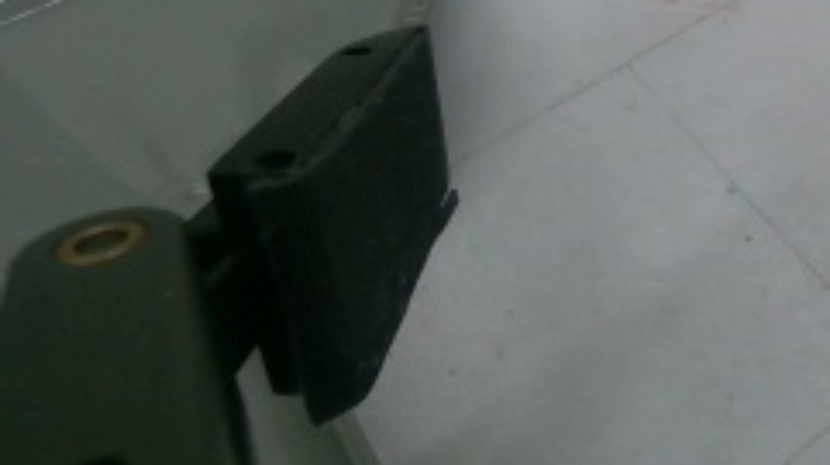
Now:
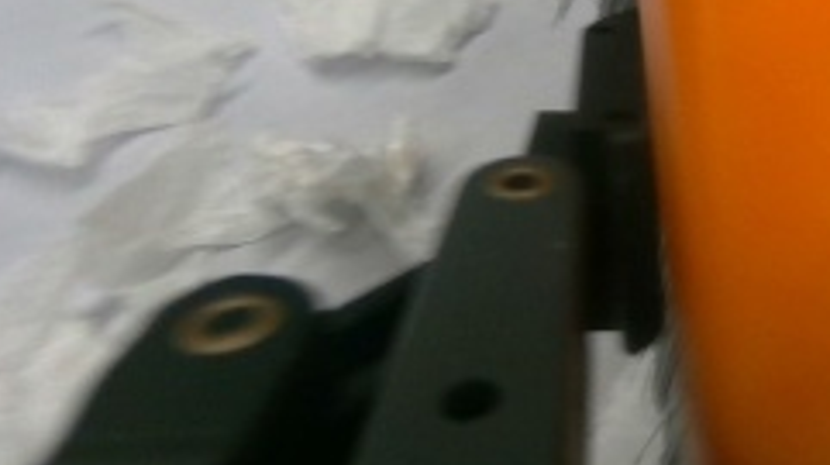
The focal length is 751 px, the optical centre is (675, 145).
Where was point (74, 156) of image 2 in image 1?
out of view
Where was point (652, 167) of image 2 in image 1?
on the gripper
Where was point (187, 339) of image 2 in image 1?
on the gripper
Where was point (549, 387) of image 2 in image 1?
on the gripper
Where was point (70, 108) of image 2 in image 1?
out of view
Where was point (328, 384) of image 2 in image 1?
on the gripper
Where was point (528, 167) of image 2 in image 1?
on the gripper
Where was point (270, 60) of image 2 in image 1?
out of view
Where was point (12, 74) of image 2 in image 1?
out of view
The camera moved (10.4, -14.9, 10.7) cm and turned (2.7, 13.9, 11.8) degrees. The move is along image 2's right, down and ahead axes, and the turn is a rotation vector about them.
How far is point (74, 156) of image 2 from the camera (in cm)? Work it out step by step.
In image 1: out of view, so can't triangulate
Estimated depth ≈ 16.9 cm
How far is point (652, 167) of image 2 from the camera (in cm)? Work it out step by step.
In image 1: it moves with the camera, so can't triangulate
Estimated depth ≈ 8.2 cm
